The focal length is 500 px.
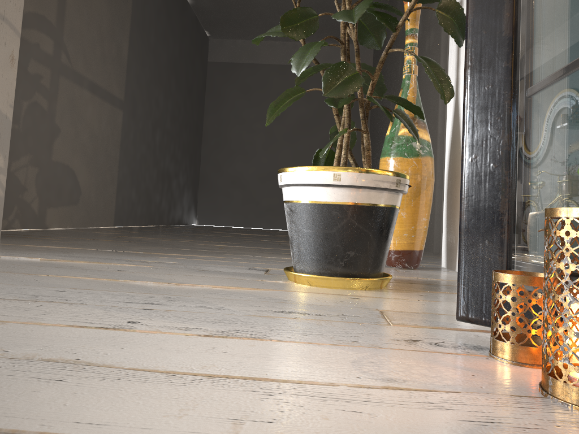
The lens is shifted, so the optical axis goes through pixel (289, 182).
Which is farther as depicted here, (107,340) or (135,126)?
(135,126)

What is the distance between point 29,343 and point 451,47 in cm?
202

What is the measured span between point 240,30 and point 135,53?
3.02 m

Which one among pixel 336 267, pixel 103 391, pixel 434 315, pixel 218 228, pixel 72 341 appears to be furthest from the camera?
pixel 218 228

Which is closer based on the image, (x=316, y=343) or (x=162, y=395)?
(x=162, y=395)

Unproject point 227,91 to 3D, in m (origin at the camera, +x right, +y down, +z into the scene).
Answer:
(-1.00, -1.46, 7.99)

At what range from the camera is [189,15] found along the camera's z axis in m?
6.78

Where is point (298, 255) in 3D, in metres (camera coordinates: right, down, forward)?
(0.02, 0.19, 1.29)

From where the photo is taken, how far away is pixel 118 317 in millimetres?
741

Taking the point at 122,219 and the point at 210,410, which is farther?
the point at 122,219

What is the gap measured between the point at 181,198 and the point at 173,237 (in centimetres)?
364

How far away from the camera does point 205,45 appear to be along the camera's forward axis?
7.82 meters

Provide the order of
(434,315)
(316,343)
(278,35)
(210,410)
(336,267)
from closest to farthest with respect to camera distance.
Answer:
(210,410), (316,343), (434,315), (336,267), (278,35)

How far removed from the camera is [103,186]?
434 centimetres

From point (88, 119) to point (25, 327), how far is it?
11.9 ft

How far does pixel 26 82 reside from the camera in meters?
3.12

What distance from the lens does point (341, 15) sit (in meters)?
1.13

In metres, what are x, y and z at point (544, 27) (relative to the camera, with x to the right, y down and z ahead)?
(0.39, -0.24, 0.77)

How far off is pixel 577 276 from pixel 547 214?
0.26m

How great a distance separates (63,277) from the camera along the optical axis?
116 centimetres

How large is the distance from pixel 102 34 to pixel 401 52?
285 centimetres

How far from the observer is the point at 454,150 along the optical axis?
203cm

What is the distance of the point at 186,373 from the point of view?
51cm
